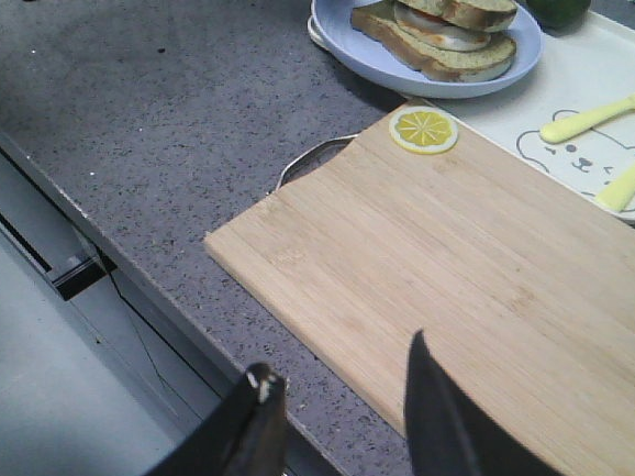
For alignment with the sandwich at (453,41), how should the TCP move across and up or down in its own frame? right: 10.3 cm; up: 7.6 cm
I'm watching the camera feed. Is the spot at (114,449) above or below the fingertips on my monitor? below
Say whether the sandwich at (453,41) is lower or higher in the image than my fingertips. higher
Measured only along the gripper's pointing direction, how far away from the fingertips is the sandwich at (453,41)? 43.0 cm
